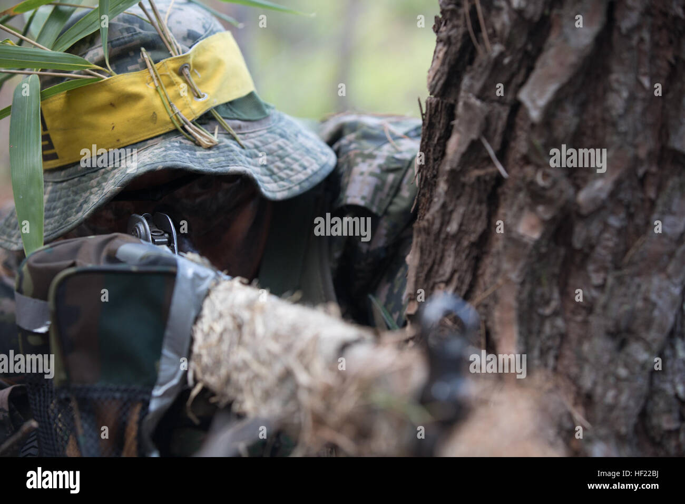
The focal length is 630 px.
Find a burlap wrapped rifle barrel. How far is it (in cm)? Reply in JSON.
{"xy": [307, 371], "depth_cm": 37.2}
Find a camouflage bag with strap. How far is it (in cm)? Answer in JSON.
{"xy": [108, 340], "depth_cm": 45.3}
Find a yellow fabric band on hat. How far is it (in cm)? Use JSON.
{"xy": [141, 102], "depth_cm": 63.5}
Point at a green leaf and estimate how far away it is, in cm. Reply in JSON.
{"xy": [27, 162], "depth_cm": 56.9}
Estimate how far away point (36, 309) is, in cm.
48.1
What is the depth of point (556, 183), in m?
0.421
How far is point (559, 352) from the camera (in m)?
0.446
